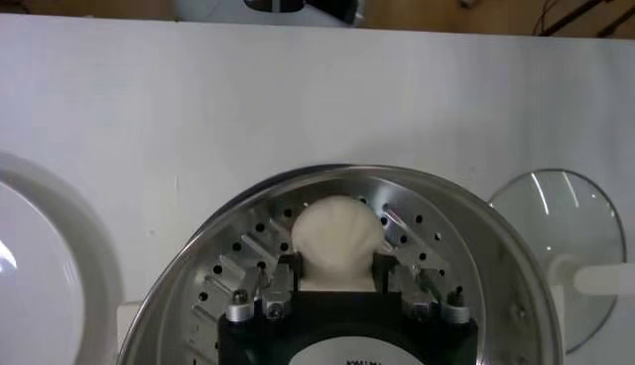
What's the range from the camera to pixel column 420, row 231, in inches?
11.2 in.
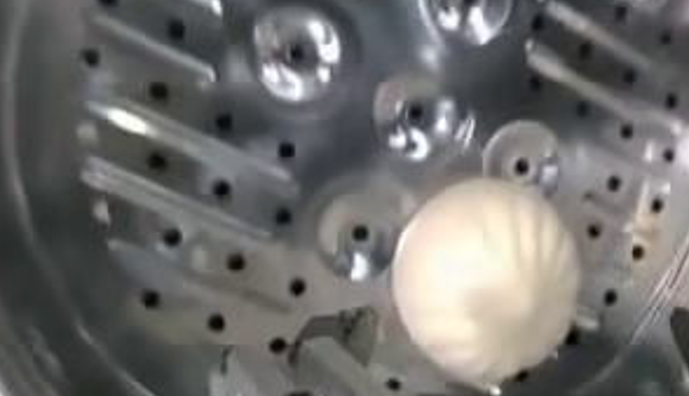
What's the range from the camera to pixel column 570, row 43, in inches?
12.5 in.
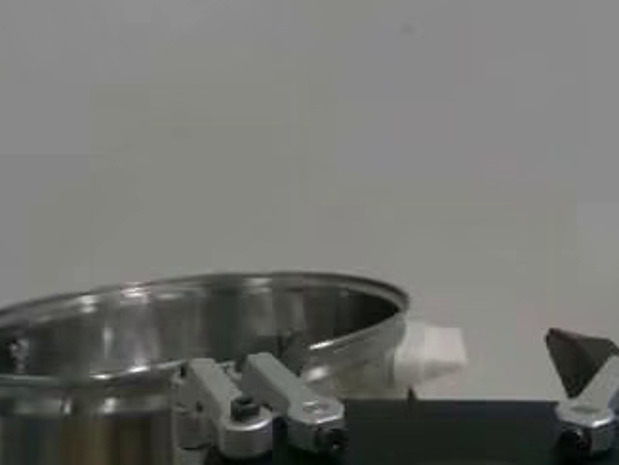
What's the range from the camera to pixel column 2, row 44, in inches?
24.3 in.
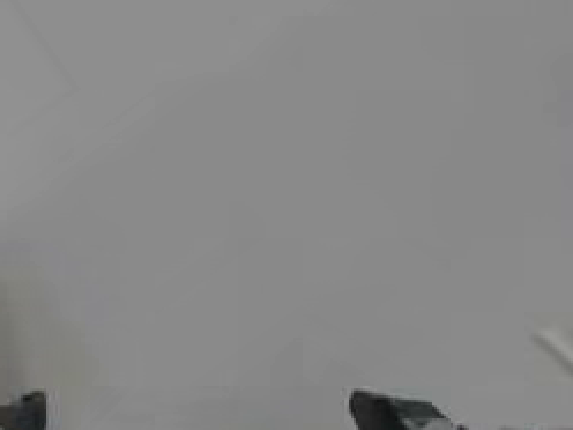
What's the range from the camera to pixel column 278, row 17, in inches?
25.9 in.
